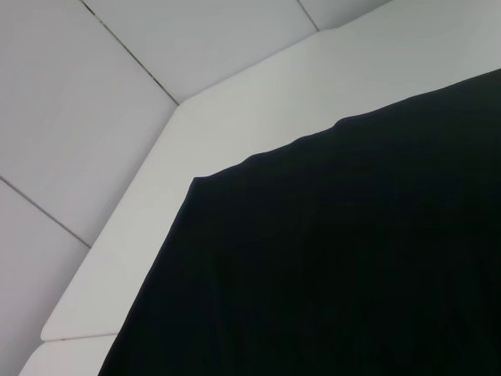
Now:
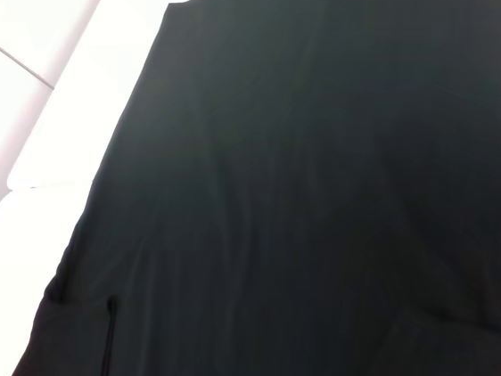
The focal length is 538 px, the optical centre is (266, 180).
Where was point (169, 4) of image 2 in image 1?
[195, 178]
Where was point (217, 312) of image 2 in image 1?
out of view
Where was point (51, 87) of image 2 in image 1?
[88, 246]
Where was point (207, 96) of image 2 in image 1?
[221, 257]
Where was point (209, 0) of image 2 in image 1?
[228, 174]
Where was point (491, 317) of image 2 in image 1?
out of view
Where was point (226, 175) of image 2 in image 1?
[234, 329]
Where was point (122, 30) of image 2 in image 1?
[154, 197]
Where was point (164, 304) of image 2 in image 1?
out of view
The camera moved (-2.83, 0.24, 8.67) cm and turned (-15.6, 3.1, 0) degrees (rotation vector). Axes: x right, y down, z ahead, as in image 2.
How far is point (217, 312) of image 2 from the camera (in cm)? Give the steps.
Match in image 1: out of view, so can't triangulate
Estimated depth ≈ 41.6 cm
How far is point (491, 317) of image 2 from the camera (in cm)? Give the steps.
Match in image 1: out of view, so can't triangulate
Estimated depth ≈ 29.7 cm
